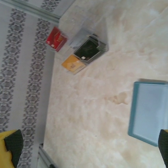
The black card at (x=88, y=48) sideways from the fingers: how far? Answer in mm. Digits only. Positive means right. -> -4
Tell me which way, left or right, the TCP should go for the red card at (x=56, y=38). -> left
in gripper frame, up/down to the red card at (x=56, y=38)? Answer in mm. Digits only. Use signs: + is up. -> 6
